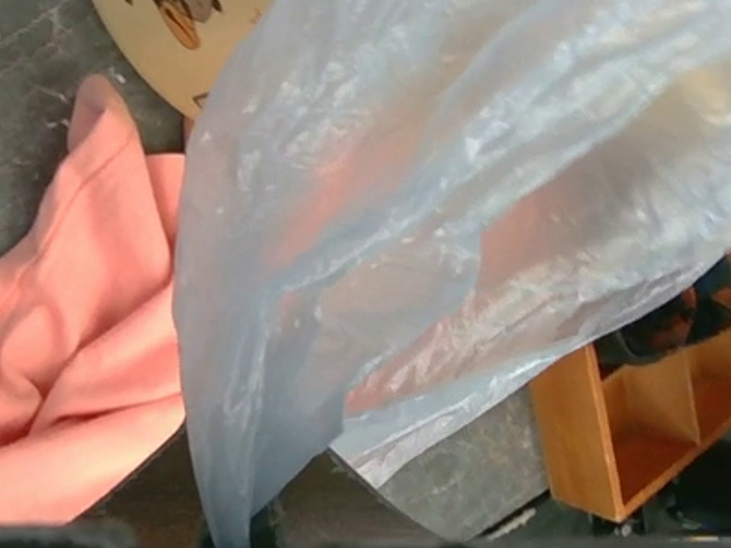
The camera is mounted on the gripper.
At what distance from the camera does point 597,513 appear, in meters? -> 0.507 m.
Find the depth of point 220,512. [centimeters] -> 7.9 cm.
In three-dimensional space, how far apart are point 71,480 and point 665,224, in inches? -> 8.8 in.
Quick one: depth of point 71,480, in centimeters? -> 28.6 cm.
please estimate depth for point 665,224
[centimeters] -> 16.8 cm.
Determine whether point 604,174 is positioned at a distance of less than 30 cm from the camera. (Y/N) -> Y.
